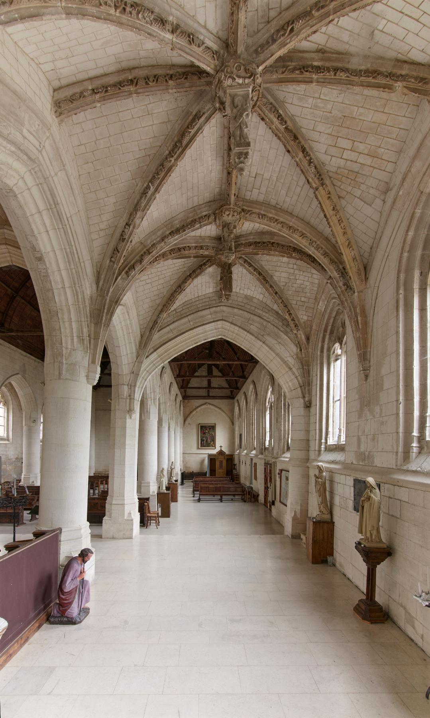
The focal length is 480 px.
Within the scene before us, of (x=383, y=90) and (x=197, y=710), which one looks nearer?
(x=197, y=710)

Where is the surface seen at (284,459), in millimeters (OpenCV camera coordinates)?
(2228, 3220, 15273)

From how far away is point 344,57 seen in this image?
5898 mm

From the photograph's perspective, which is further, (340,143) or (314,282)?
(314,282)

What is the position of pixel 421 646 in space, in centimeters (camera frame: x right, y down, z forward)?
(249, 347, 575)

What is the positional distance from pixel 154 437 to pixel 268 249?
9183mm

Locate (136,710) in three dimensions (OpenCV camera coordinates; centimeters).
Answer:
(-72, 323, 437)

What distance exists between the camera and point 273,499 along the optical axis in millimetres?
17547

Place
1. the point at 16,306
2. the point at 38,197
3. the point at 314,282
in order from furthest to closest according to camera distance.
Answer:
the point at 16,306
the point at 314,282
the point at 38,197

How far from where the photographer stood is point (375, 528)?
6.80m

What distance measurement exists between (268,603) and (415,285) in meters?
5.31

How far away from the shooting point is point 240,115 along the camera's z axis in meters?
6.16

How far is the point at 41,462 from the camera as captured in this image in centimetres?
769

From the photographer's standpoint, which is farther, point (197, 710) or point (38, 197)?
point (38, 197)

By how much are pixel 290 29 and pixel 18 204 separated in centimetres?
406

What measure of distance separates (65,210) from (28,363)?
15.0 meters

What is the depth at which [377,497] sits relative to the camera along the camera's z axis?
22.5ft

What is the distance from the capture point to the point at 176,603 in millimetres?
7254

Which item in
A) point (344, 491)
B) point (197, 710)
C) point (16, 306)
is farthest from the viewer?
point (16, 306)

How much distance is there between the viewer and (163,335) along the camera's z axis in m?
14.0

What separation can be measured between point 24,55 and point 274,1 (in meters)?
2.90

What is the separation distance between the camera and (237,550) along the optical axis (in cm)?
1081

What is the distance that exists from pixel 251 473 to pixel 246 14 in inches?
855
